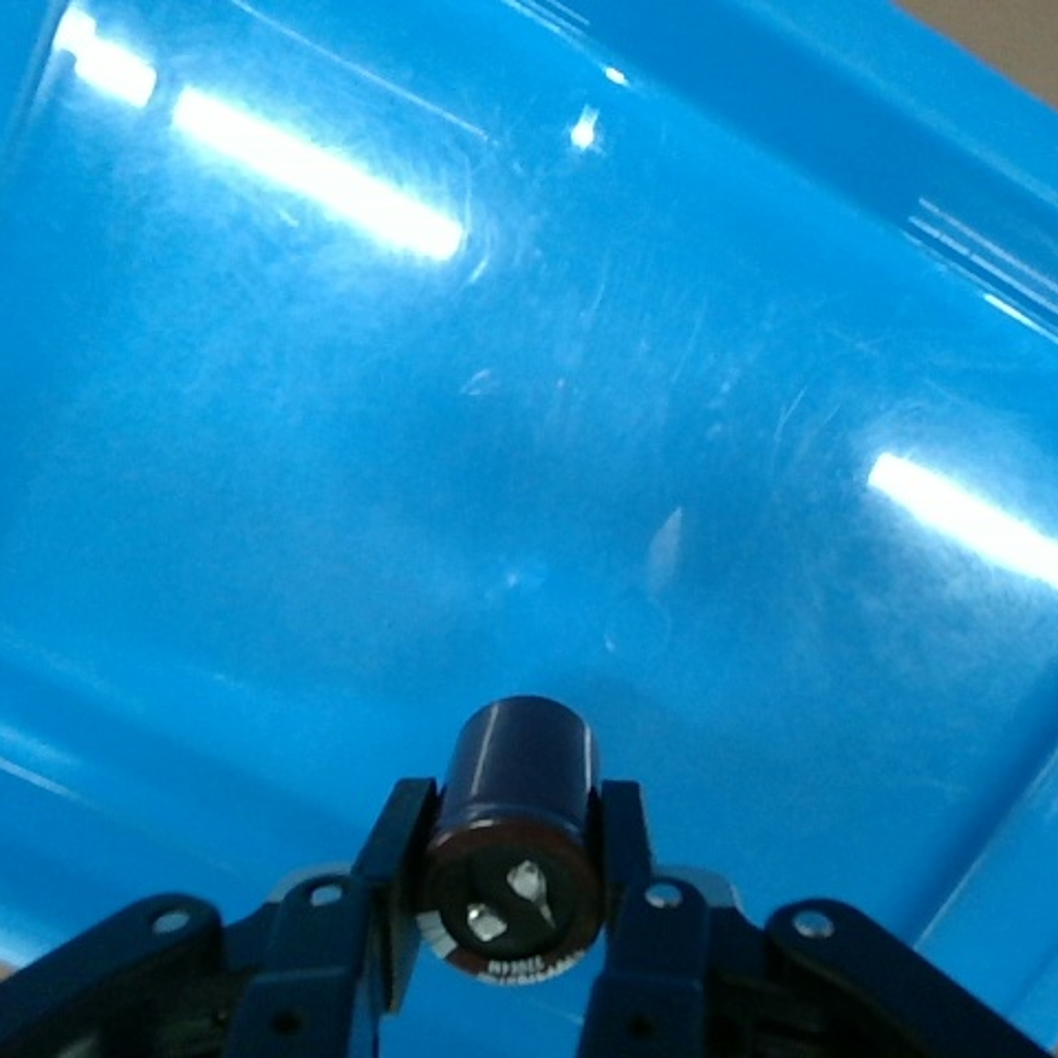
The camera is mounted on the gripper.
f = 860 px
Query: Okay, and how long is the capacitor at (514, 834), in m? Roughly is fine. Leave out the unit.
Result: 0.05
Query: The capacitor at (514, 834) — depth, in m? Roughly is fine. Leave out the unit.
Result: 0.13
Query: 0.04 m wide hole, the capacitor at (514, 834) pass or not
Yes or no?
Result: yes
